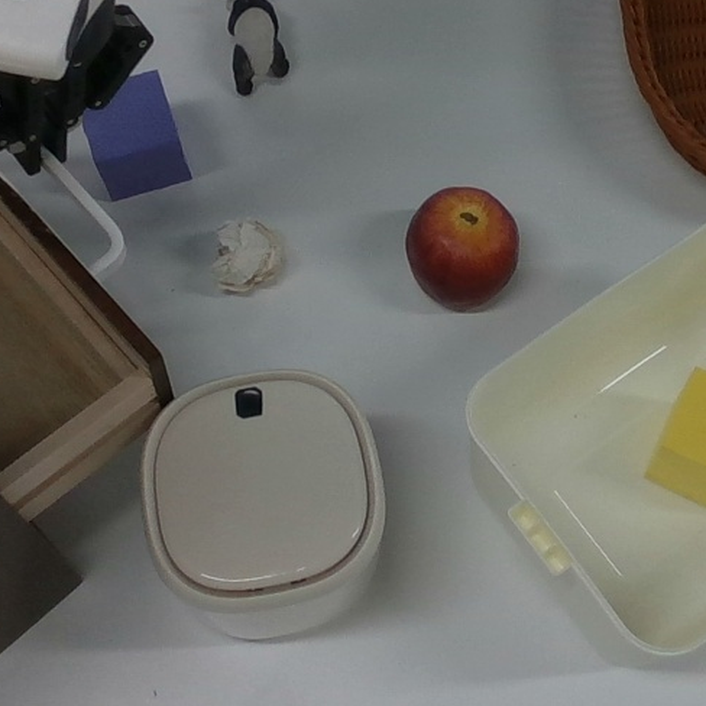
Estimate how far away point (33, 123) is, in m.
0.728
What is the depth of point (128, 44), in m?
0.728
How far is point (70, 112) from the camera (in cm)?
74.0
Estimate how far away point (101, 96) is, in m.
0.746
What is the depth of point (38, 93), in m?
0.698
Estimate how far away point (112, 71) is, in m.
0.735
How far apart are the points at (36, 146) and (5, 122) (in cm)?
3.1
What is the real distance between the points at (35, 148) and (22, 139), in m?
0.018
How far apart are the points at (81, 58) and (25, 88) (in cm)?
4.5
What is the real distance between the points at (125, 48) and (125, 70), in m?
0.017
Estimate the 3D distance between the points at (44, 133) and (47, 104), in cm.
2.9
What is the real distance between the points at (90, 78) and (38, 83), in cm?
6.6
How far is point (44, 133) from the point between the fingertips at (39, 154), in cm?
1.3
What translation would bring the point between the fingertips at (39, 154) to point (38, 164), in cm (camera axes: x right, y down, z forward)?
0.3, 0.7, -1.4
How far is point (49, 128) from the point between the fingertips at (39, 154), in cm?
2.3
